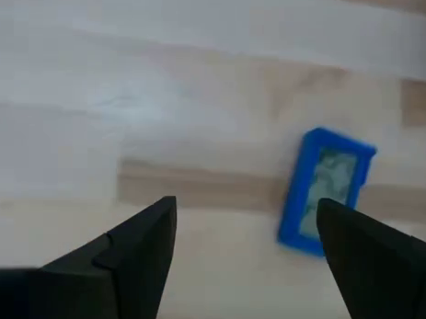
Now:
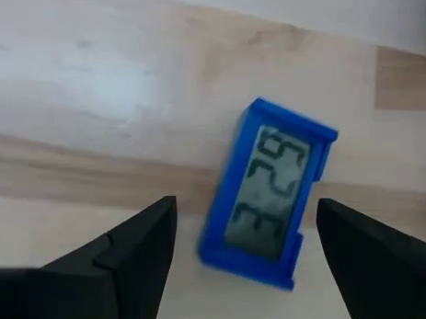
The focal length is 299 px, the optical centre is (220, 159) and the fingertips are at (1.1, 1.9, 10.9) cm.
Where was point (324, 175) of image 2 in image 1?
[367, 180]
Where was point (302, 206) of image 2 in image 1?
[353, 204]
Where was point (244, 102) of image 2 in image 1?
[304, 127]
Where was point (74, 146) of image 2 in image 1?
[188, 166]
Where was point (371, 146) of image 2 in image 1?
[401, 155]
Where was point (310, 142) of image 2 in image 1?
[356, 157]
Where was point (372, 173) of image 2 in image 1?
[403, 176]
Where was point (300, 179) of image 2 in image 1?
[350, 184]
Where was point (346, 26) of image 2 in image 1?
[376, 64]
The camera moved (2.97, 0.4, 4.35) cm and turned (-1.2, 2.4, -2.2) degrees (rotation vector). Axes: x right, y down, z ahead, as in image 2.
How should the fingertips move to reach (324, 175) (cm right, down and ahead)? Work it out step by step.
Match in image 1: (367, 180)
Lens distortion: small
Corrected for the turn = (367, 180) rotated by (1.2, -2.4, 2.2) degrees = (351, 179)
Disparity in x = 351 - 324 = 27 px
Pixels from centre = 351 - 220 = 131 px
Depth = (focal length * move right - pixels from centre * move ahead) / disparity = (299 * 2.97 - 131 * 4.35) / 27 = (888.03 - 569.85) / 27 = 318.18 / 27 = 11.8 cm
Right of the camera = (x - centre x) * depth / focal length = (324 - 220) * 11.8 / 299 = 4.1 cm
Down from the camera = (y - centre y) * depth / focal length = (175 - 159) * 11.8 / 299 = 0.6 cm
From the fingertips = (right, down, depth) - fingertips = (4.1, 0.6, 11.8) - (1.1, 1.9, 10.9) = (3.0, -1.3, 0.9) cm
Between the fingers? maybe
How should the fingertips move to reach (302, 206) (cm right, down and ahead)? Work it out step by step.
Match in image 1: (353, 204)
Lens distortion: small
Corrected for the turn = (353, 204) rotated by (1.2, -2.4, 2.2) degrees = (336, 202)
Disparity in x = 336 - 302 = 34 px
Pixels from centre = 336 - 220 = 116 px
Depth = (focal length * move right - pixels from centre * move ahead) / disparity = (299 * 2.97 - 116 * 4.35) / 34 = (888.03 - 504.6) / 34 = 383.43 / 34 = 11.3 cm
Right of the camera = (x - centre x) * depth / focal length = (302 - 220) * 11.3 / 299 = 3.1 cm
Down from the camera = (y - centre y) * depth / focal length = (206 - 159) * 11.3 / 299 = 1.8 cm
From the fingertips = (right, down, depth) - fingertips = (3.1, 1.8, 11.3) - (1.1, 1.9, 10.9) = (2.0, -0.1, 0.4) cm
Between the fingers? maybe
